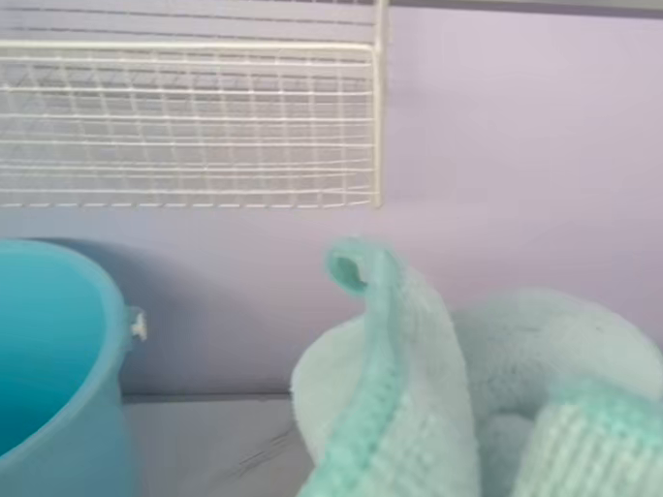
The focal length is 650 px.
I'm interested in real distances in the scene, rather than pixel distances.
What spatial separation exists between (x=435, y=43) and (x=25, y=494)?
14.99 inches

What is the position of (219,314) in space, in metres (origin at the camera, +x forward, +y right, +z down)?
(0.632, -0.097, 0.056)

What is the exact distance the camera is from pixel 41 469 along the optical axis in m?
0.437

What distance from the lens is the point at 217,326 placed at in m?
0.643

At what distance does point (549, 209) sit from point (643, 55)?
5.61 inches

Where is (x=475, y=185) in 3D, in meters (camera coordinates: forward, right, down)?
(0.533, 0.123, -0.050)

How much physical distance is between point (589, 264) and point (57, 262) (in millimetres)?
442

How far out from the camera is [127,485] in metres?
0.538

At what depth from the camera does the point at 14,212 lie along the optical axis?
0.581 m

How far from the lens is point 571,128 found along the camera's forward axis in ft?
1.627

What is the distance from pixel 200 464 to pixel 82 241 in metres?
0.206

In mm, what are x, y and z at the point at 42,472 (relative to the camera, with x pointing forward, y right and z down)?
(439, -170, 127)

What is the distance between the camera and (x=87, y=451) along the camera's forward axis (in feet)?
1.525

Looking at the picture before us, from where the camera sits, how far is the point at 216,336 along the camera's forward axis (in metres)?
0.649

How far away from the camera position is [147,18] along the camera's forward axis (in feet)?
1.515

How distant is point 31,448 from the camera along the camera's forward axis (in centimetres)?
41.6

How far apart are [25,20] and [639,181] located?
18.50 inches
